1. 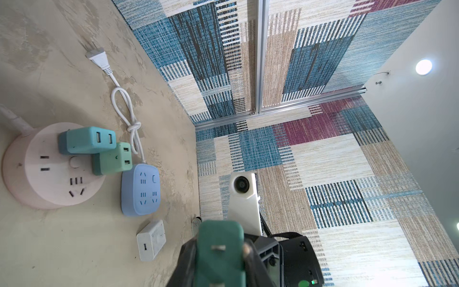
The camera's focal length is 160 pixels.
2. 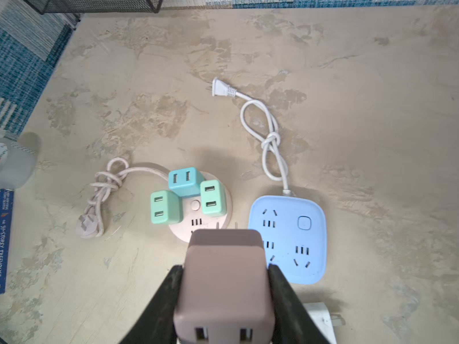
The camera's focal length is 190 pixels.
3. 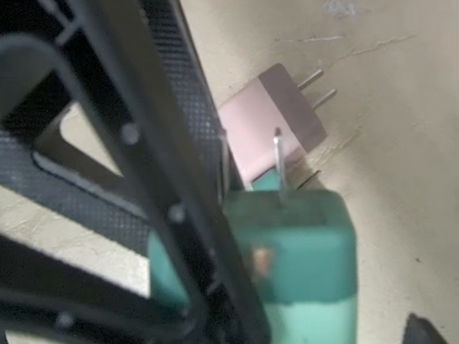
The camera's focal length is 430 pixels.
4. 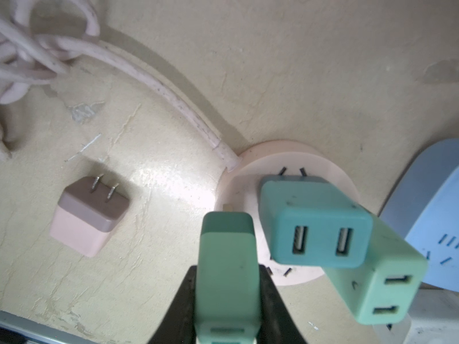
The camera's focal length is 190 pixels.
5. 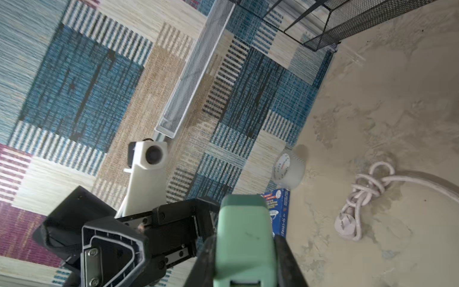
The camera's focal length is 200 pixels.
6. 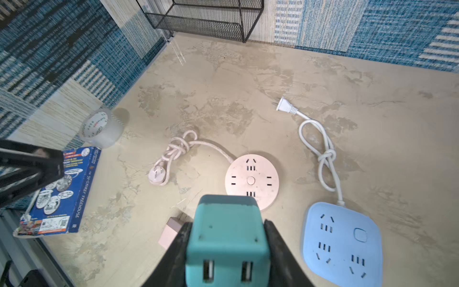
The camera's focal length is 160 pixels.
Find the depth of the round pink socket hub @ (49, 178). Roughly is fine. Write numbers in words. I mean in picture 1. Seven inches.
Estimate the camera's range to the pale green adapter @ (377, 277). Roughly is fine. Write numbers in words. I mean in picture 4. Three inches.
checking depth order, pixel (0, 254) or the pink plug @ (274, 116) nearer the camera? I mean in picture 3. Pixel (0, 254).
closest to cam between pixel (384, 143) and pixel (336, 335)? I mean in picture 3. Pixel (336, 335).
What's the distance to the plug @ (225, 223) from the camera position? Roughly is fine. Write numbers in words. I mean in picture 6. Three inches.
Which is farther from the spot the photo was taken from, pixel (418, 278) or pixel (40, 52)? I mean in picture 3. Pixel (418, 278).
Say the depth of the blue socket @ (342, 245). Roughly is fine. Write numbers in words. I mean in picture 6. Nine inches.
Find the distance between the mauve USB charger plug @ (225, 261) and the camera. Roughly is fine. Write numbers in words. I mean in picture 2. Four inches.
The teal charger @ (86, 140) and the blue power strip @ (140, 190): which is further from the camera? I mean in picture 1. The blue power strip.
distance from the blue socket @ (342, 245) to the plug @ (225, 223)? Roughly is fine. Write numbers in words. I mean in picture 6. Ten inches.
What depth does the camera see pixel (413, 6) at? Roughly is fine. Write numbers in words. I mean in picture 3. Nine inches.
